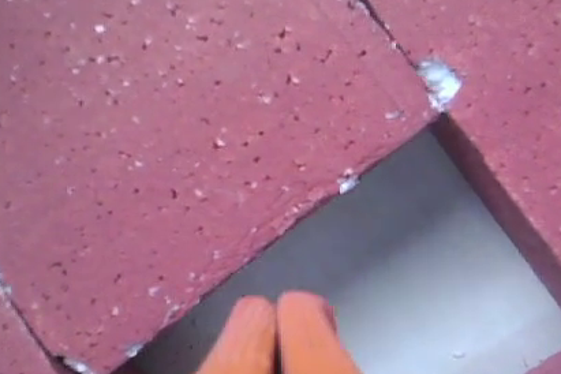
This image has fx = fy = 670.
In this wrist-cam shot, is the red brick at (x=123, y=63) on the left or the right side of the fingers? Left
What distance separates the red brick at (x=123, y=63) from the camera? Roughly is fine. 0.18 metres
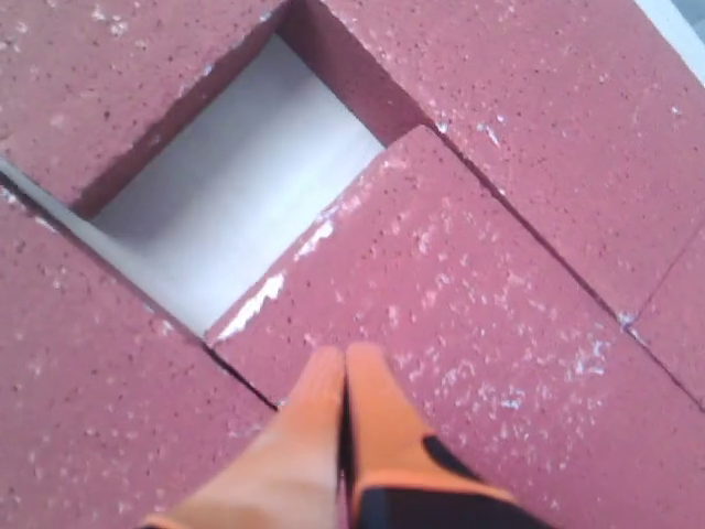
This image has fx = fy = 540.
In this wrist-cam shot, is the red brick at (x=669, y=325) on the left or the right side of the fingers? Right
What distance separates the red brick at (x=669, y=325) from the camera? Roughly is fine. 0.24 metres
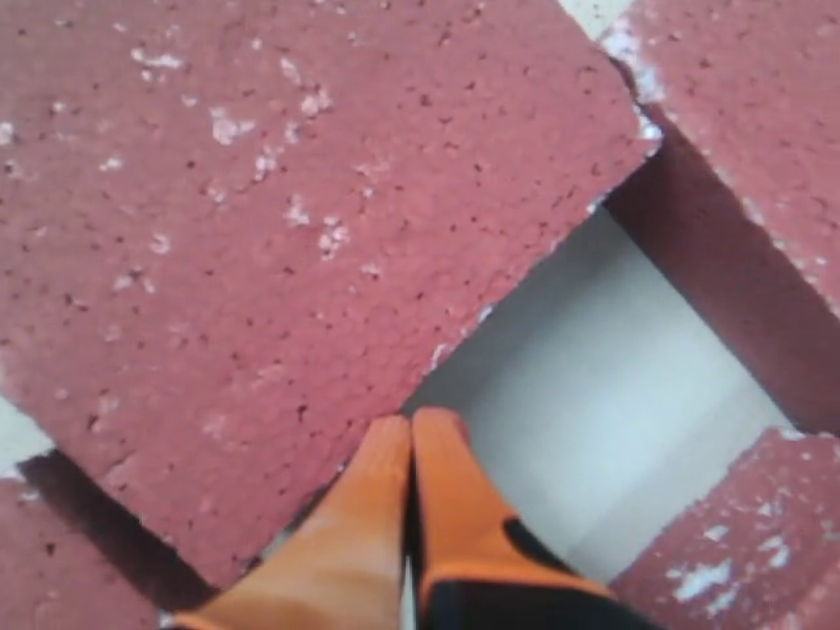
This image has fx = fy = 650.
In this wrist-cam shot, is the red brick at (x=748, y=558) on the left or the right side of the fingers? Right
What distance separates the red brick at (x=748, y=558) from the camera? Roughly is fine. 0.14 metres
